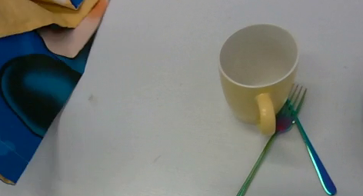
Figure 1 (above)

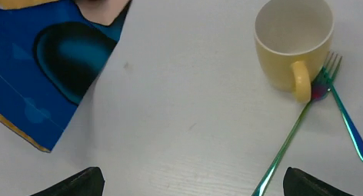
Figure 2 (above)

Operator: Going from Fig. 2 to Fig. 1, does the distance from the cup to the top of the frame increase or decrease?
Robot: Increase.
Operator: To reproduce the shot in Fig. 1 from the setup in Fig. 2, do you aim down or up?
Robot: Up.
